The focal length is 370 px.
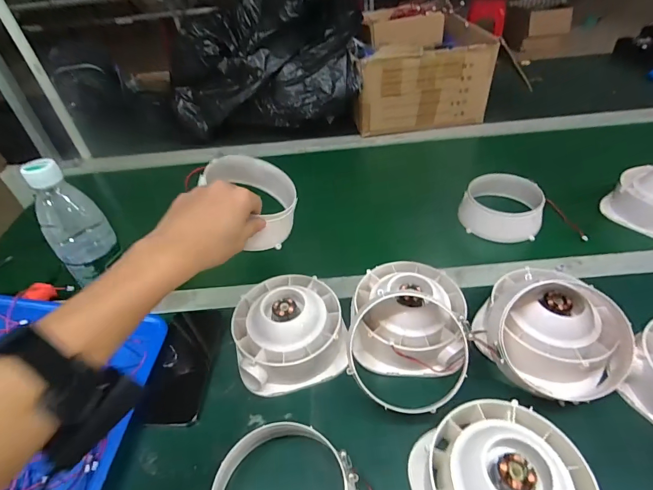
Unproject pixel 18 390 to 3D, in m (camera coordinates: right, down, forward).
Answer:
(-0.178, 0.084, 0.215)

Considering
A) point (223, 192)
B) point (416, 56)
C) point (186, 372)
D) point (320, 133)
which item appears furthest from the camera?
point (320, 133)

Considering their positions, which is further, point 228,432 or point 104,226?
point 104,226

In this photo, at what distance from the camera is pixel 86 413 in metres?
0.25

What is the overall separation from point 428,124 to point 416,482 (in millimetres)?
717

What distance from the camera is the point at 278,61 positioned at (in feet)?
2.55

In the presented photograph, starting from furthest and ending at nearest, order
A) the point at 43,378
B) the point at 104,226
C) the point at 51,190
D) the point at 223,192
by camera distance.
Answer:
the point at 104,226 > the point at 51,190 > the point at 223,192 > the point at 43,378

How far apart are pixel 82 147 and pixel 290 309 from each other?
0.77 meters

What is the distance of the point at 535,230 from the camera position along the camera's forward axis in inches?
22.71

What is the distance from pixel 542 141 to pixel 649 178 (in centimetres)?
73.9

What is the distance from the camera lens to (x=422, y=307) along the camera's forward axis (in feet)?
1.39

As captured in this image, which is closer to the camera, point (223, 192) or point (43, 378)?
point (43, 378)

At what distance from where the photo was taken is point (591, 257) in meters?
0.53

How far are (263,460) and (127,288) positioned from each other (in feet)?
0.70

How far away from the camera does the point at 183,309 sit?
1.740 ft

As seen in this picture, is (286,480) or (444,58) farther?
(444,58)

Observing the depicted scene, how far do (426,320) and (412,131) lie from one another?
1.837 ft

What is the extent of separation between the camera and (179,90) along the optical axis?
83.9cm

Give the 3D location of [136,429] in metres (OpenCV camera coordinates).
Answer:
(-0.198, 0.192, 0.388)

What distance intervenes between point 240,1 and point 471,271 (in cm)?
79.3

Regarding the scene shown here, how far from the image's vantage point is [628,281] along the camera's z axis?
0.48 m

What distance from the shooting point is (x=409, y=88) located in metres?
0.78

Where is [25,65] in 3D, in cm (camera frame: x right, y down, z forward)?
(-60.5, -36.1, 74.7)
